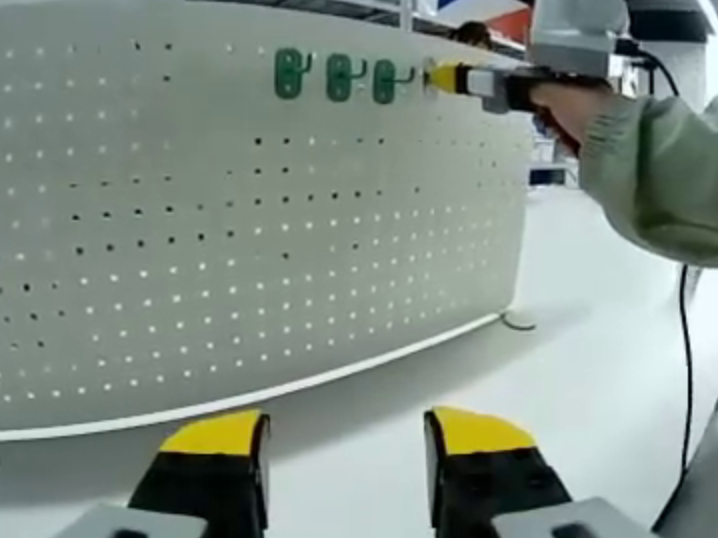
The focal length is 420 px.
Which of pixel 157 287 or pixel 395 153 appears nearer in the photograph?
pixel 157 287

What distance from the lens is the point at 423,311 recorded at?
50.9 cm

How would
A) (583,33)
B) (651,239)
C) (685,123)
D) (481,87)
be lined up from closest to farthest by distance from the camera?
(685,123) → (583,33) → (651,239) → (481,87)

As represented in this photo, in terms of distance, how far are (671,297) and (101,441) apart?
91.5 cm

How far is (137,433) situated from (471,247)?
434 millimetres

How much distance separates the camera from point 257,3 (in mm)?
2237

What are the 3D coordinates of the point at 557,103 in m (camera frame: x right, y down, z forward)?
(0.152, -0.121, 0.278)

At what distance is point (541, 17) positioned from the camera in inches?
10.02

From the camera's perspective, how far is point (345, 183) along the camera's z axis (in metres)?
0.391

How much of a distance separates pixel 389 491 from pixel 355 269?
21.9 cm

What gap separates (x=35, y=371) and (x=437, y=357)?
437 millimetres

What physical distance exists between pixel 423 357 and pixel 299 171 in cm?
27.7

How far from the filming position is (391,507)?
29.4 centimetres

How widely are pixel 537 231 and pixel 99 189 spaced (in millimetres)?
1085

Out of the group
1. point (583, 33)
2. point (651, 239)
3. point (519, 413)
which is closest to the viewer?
point (583, 33)

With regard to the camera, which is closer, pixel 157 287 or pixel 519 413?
pixel 157 287

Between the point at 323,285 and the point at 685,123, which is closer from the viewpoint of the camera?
the point at 685,123

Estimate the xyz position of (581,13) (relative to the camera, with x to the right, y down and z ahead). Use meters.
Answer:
(0.160, -0.173, 0.228)

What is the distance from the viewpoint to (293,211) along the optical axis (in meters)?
0.370

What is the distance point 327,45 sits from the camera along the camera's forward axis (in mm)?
333

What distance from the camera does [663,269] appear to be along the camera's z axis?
0.815 meters

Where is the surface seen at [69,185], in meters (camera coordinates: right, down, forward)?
(-0.215, -0.056, 0.257)

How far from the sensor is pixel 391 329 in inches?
19.19
